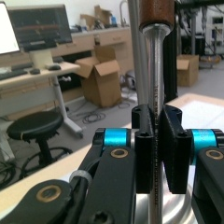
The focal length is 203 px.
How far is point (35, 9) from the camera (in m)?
1.628
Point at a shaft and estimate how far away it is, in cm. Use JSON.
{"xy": [154, 70], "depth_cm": 11.0}
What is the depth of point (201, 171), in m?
0.070
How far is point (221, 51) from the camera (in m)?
4.643
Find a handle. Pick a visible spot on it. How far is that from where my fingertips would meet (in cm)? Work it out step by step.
Where the fingertips would meet: pixel (152, 125), depth ≈ 11.4 cm
Handle: pixel (157, 12), depth ≈ 10.7 cm
Forward = object depth - fingertip depth = 10.7 - 11.4 = -0.7 cm
Right of the fingertips ≈ 0.2 cm
Down from the fingertips ≈ -6.0 cm
Total distance = sqrt(forward^2 + right^2 + down^2) = sqrt((-0.7)^2 + 0.2^2 + (-6.0)^2) = 6.0 cm
